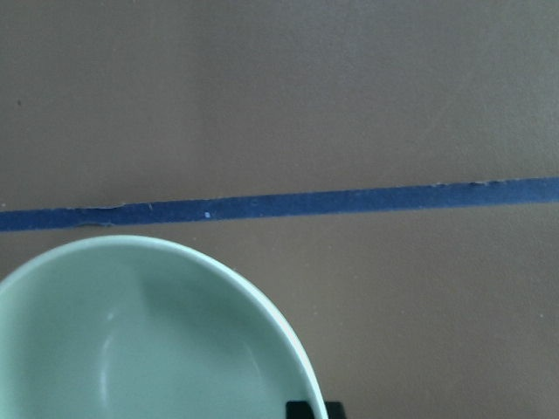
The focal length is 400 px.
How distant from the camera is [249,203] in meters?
0.18

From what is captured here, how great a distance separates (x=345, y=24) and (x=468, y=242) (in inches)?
4.25

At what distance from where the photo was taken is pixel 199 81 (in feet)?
0.61

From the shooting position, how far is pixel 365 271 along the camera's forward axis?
173 millimetres

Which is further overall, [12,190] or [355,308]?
[12,190]

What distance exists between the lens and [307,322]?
17.6 cm

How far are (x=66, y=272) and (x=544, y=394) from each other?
0.20 m

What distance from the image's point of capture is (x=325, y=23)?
179 mm

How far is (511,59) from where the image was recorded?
0.555ft

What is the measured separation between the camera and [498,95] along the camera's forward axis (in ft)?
0.56

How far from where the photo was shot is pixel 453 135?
0.561ft

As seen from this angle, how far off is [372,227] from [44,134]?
160 mm

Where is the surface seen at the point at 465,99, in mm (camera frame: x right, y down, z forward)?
(78, -46, 171)

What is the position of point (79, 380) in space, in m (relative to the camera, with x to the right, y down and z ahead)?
(-0.088, 0.075, 0.175)

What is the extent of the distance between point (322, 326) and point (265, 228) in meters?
0.05

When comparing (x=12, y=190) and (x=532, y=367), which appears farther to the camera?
(x=12, y=190)

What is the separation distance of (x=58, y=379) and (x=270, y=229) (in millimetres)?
110

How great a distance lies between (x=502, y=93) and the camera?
169 mm

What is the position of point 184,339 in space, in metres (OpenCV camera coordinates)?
(-0.042, 0.058, 0.178)

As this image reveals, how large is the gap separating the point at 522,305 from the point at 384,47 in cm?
12.3
